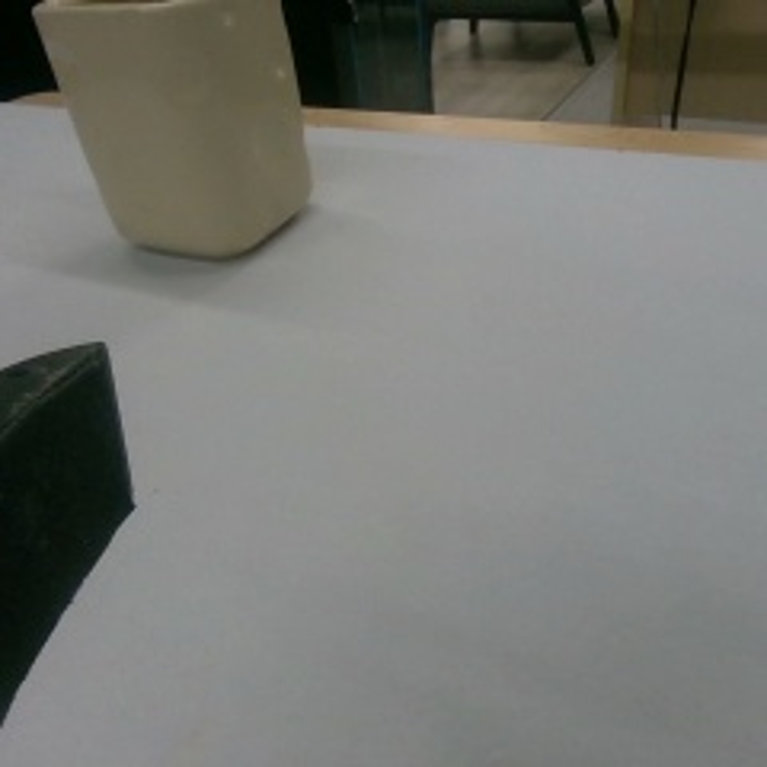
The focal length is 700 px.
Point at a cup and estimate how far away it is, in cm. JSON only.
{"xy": [174, 68], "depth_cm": 26.5}
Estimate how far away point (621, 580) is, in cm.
16.8
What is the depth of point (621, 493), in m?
0.190
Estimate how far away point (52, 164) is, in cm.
45.7
